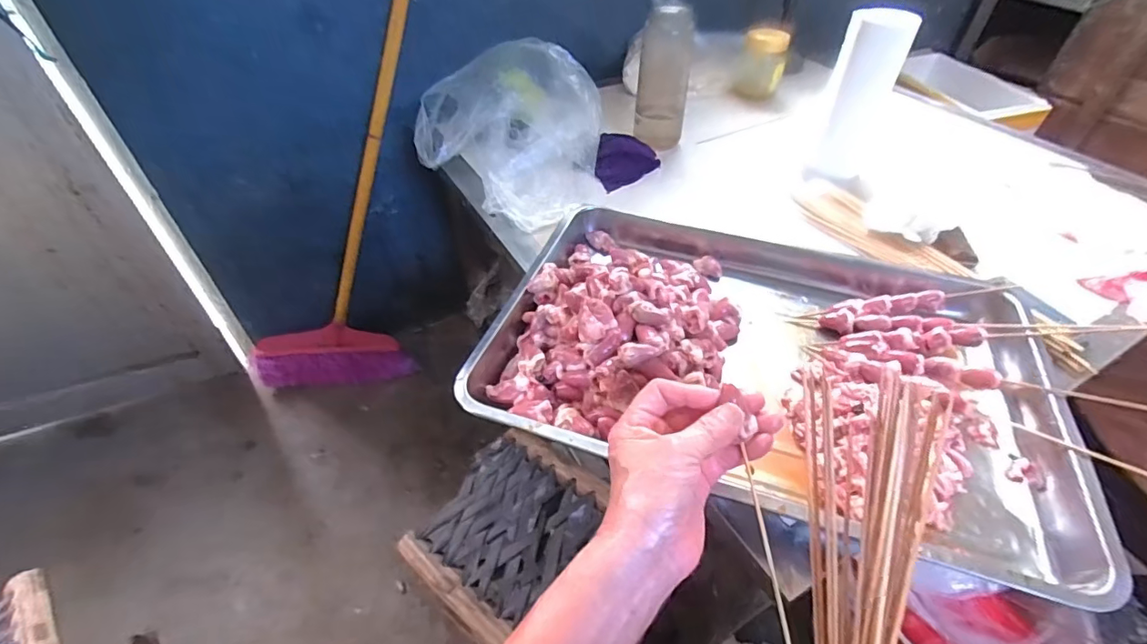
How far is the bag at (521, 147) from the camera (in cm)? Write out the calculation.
Edges: (530, 37), (530, 233)
Physical size ≈ 27.4 cm
Size in pixels = 233 − 37 = 196 px
Focal length ≈ 520 px
Depth = focal length × physical size ÷ size in pixels = 520 × 27.4 ÷ 196 = 72.7 cm
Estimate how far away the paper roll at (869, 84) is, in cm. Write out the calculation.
Edges: (891, 7), (831, 178)
Physical size ≈ 23.7 cm
Size in pixels = √((891 − 831)² + (178 − 7)²) = 181 px
Depth = focal length × physical size ÷ size in pixels = 520 × 23.7 ÷ 181 = 68.1 cm
